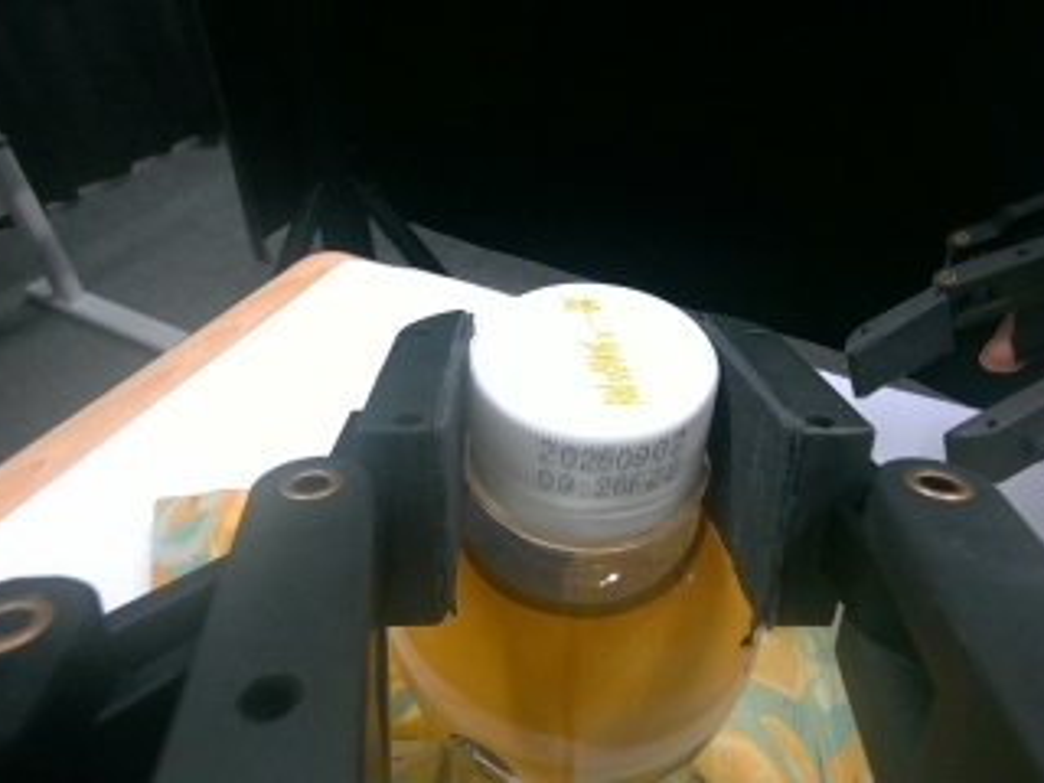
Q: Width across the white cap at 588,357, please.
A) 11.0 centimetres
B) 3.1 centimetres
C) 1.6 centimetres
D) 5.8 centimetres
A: B
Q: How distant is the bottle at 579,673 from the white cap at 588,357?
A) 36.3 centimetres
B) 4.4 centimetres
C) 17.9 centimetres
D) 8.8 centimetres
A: B
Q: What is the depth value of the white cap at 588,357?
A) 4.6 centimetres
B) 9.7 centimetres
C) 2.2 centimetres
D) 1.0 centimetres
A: B
